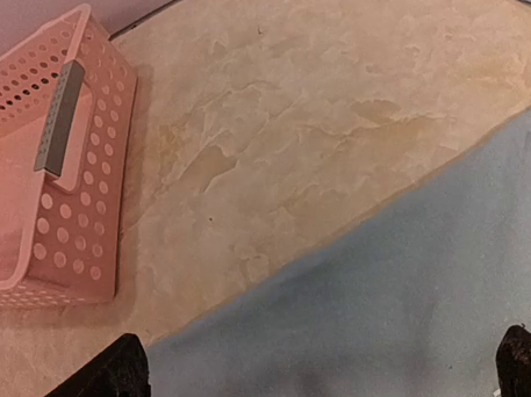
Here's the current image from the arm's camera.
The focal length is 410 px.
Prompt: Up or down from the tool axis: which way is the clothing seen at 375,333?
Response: down

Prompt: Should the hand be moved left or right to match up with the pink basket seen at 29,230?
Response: left

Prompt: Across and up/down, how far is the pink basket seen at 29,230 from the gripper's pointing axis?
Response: left: 14.6 cm and down: 2.3 cm

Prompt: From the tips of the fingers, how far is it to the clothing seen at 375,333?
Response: 9.8 cm

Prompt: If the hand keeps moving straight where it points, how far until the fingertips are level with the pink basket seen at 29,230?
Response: 7.5 cm

